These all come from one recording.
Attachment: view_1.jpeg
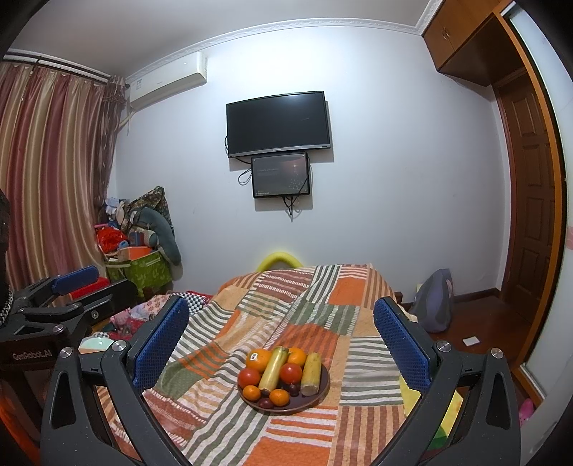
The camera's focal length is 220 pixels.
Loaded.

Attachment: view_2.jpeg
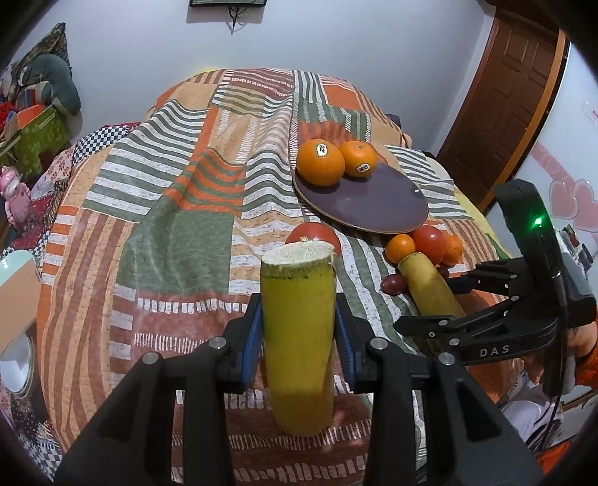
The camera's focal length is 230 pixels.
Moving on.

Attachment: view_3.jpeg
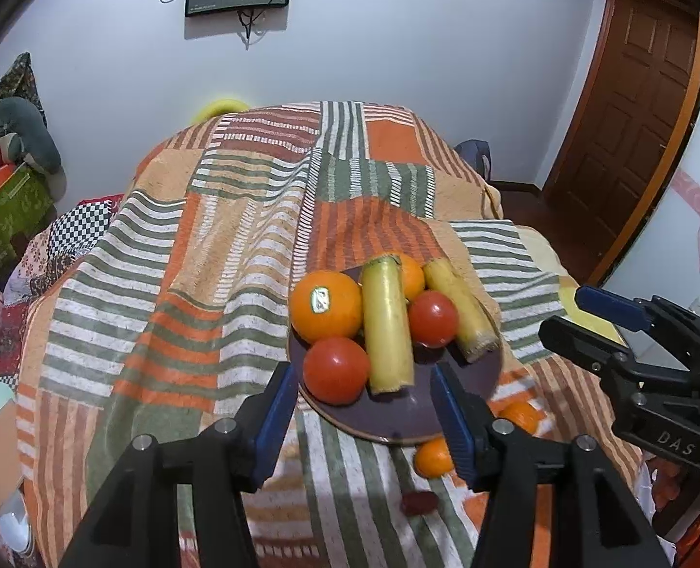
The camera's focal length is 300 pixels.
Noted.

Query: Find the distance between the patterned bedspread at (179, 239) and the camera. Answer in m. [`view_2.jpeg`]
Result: Approximately 0.19 metres.
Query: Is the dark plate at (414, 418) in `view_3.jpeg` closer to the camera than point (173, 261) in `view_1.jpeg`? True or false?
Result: True.
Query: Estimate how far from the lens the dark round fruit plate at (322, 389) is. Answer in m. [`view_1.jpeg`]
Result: Approximately 0.35 metres.
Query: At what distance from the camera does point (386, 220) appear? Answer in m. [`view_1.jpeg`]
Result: Approximately 1.43 metres.
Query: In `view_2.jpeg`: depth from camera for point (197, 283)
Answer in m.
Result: Approximately 0.17 metres.
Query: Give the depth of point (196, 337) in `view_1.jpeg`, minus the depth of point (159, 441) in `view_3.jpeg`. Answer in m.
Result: 0.38 metres.
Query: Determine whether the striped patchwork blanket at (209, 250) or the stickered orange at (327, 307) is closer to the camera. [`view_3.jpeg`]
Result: The stickered orange.
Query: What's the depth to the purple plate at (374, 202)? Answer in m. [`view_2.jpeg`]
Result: Approximately 0.30 metres.
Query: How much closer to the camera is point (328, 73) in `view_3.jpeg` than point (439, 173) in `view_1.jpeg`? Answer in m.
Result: 0.25 metres.
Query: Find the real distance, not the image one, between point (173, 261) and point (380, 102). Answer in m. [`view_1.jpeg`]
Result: Approximately 2.03 metres.
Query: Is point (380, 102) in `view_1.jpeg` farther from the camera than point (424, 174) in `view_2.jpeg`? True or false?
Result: True.
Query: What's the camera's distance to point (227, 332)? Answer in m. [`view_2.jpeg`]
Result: Approximately 0.09 metres.
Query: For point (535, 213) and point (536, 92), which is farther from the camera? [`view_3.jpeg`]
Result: Point (535, 213).
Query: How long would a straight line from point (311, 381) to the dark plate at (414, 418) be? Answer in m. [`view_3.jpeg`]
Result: Approximately 0.08 metres.
